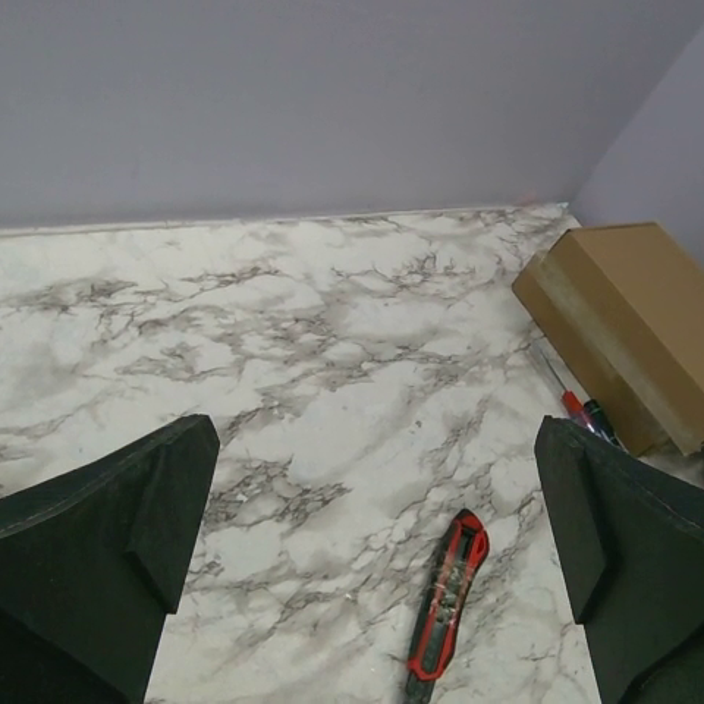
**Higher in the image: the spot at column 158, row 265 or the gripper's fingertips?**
In the image, the spot at column 158, row 265 appears higher than the gripper's fingertips.

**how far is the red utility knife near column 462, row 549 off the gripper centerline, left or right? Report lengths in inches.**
2.3 in to the right, approximately.

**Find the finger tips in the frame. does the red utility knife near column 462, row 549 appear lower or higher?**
In the frame, the red utility knife near column 462, row 549 appears lower than the finger tips.

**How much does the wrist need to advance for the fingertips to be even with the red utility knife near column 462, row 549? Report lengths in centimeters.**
Looks like 10.5 cm.

